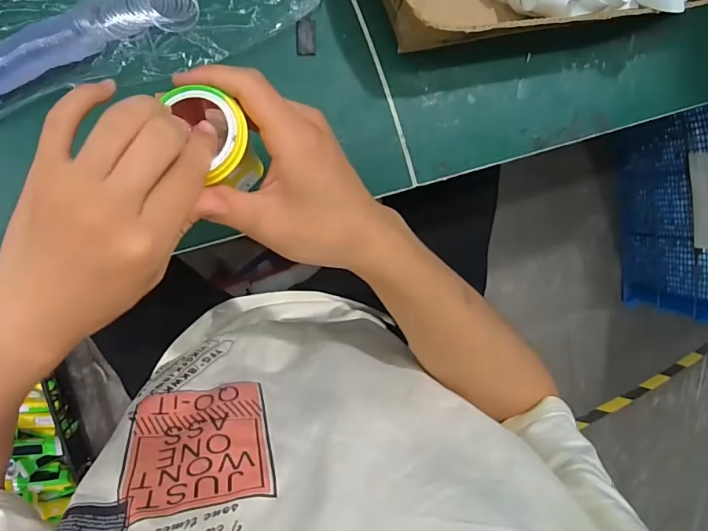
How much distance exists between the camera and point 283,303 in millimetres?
553

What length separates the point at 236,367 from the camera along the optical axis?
1.317 feet

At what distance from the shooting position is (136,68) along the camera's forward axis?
35.0 centimetres

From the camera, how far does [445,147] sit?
0.408 meters

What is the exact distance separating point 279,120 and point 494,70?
266 millimetres

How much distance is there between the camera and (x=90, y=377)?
3.541 ft

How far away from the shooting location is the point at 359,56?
386 millimetres

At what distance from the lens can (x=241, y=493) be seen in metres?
0.247

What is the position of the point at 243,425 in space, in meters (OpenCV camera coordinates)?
(-0.072, 0.111, 0.318)

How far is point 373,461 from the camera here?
261 millimetres

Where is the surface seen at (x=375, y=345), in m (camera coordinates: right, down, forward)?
(0.020, 0.068, 0.412)

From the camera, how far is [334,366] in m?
0.363

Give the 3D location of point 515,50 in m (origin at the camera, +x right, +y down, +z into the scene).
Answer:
(0.162, -0.190, 0.404)
